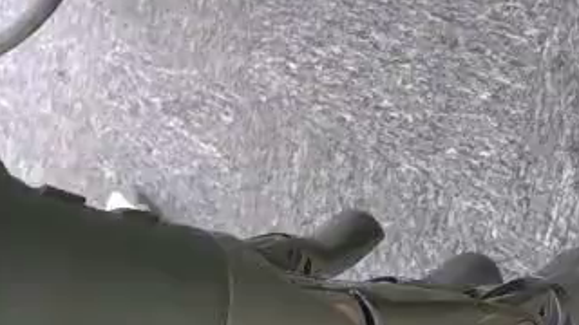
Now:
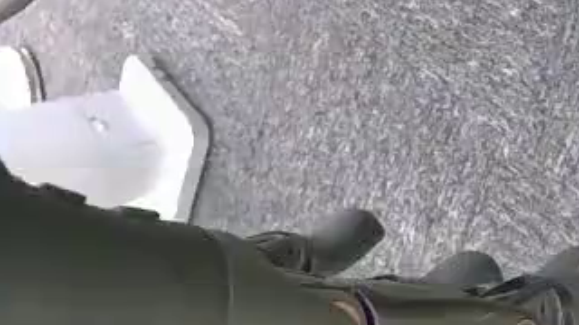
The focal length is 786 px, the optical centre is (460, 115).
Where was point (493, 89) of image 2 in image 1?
[474, 173]
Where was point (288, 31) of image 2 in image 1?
[268, 146]
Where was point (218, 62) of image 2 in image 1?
[201, 187]
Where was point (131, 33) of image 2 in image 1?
[112, 171]
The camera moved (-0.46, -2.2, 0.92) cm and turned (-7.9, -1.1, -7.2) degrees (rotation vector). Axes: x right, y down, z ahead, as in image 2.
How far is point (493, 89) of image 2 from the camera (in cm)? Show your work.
In image 1: (474, 173)
Lens distortion: small
Corrected for the turn = (474, 173) rotated by (7.9, 1.1, 7.2) degrees = (488, 67)
Parallax in y = 67 − 89 = -22 px
Pixels from centre = 67 − 115 = -48 px
Depth = (focal length × move down − pixels from centre × move ahead) ÷ parallax = (786 × (-2.2) − (-48) × 0.92) ÷ (-22) = (-1729.2 − (-44.16)) ÷ (-22) = -1685.04 ÷ (-22) = 76.6 cm
